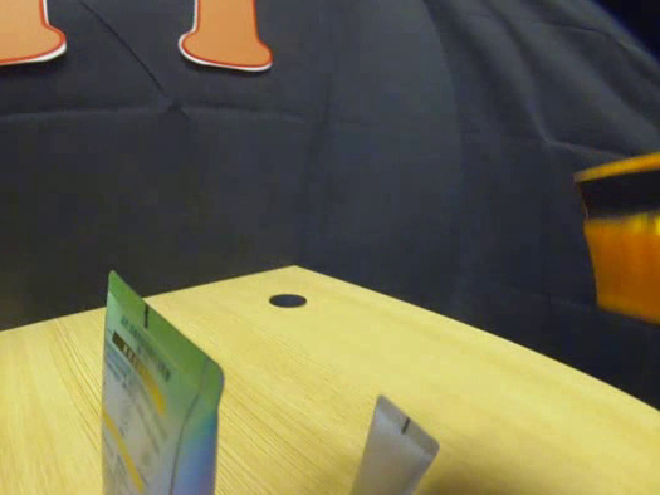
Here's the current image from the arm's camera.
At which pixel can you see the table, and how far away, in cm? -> (485,437), 31.4 cm
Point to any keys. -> No keys in this image
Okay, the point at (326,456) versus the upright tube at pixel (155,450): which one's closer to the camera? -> The upright tube at pixel (155,450)
